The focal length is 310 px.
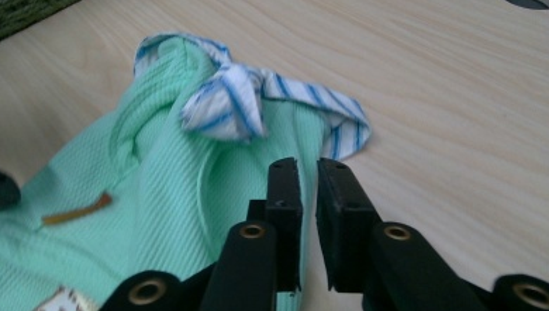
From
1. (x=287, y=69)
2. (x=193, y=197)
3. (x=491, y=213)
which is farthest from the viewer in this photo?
(x=287, y=69)

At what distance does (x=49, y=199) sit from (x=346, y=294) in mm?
156

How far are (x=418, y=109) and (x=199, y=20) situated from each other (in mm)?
181

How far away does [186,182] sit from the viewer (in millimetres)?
123

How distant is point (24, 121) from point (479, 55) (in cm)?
31.2

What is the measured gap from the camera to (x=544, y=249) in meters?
0.14

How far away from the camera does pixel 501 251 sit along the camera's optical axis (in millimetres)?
139

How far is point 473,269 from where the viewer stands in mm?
136

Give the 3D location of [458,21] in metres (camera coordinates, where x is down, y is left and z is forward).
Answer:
(-0.097, -0.133, 0.221)

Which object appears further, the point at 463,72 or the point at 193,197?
the point at 463,72

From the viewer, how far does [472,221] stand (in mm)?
147

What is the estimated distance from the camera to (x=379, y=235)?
0.07 m

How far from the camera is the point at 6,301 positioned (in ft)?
0.48

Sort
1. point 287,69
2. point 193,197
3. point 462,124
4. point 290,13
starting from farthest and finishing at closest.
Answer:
point 290,13
point 287,69
point 462,124
point 193,197

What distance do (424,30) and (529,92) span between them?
0.08 m

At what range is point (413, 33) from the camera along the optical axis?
0.22m

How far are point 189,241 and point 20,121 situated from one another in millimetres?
183

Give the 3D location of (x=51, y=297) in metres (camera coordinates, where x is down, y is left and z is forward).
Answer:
(0.069, 0.108, 0.146)

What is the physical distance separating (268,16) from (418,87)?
0.420 feet

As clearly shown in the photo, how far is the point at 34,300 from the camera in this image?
5.73 inches

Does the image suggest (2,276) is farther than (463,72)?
No

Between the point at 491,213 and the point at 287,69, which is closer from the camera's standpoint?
the point at 491,213

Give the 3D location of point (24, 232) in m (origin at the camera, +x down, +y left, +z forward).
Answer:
(0.039, 0.127, 0.154)
